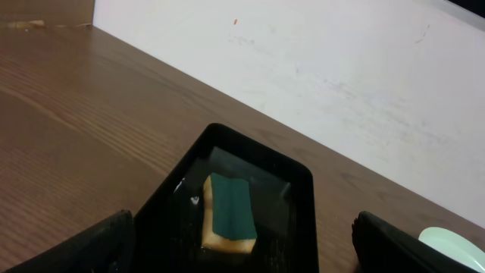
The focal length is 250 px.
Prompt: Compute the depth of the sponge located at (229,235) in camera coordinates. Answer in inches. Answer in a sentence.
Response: The sponge located at (229,235) has a depth from the camera of 9.9 inches.

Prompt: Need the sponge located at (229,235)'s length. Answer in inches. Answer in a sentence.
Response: In real life, the sponge located at (229,235) is about 3.3 inches long.

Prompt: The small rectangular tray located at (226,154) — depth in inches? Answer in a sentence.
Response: Along the camera's viewing axis, the small rectangular tray located at (226,154) is 16.3 inches out.

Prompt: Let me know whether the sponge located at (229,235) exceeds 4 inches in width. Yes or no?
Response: no

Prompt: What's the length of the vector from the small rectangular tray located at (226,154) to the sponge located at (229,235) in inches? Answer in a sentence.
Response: A straight line from the small rectangular tray located at (226,154) to the sponge located at (229,235) would be 7.0 inches long.

